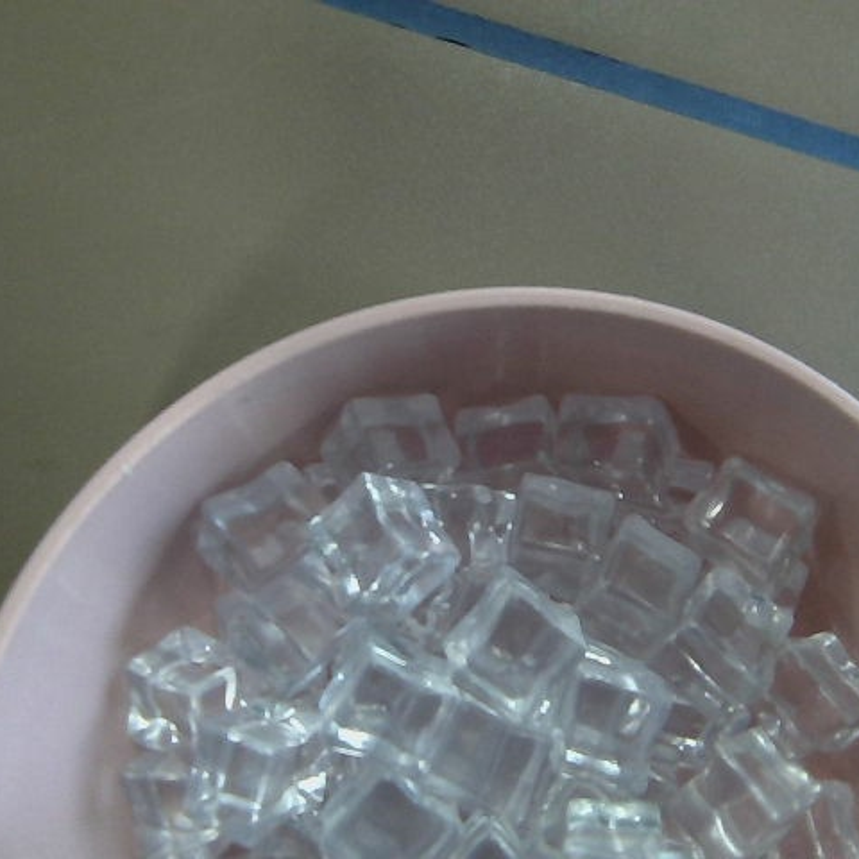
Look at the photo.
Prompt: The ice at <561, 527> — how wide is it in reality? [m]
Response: 0.021m

